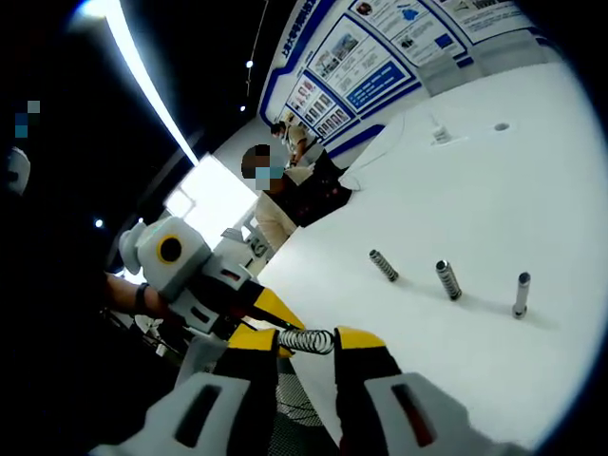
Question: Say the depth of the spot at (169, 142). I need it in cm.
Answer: 291.0

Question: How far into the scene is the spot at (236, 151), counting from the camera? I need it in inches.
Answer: 165.7

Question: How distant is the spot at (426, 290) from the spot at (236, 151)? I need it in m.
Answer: 4.854

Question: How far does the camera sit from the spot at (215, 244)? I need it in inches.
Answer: 164.0

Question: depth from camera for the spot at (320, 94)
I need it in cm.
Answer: 254.6

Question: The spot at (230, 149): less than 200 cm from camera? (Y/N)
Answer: N

